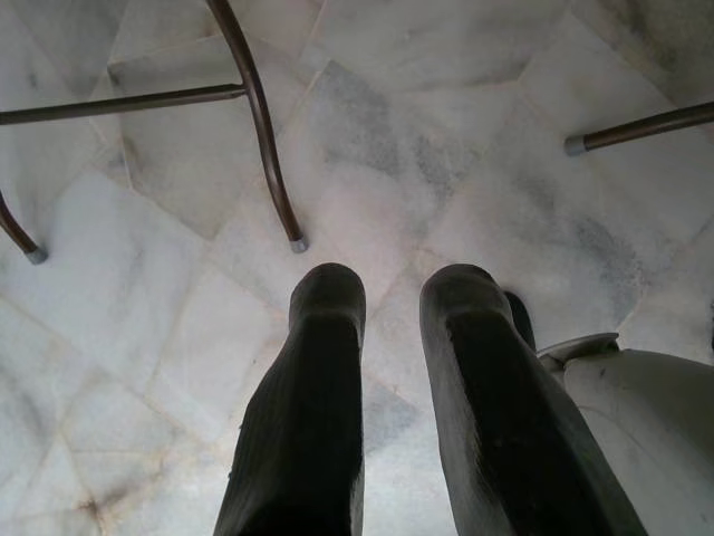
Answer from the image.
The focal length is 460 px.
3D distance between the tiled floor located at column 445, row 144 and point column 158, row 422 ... 61.0 centimetres
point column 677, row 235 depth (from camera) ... 57.4 centimetres
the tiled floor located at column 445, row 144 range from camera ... 61.8 centimetres
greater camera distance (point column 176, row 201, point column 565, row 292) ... point column 176, row 201
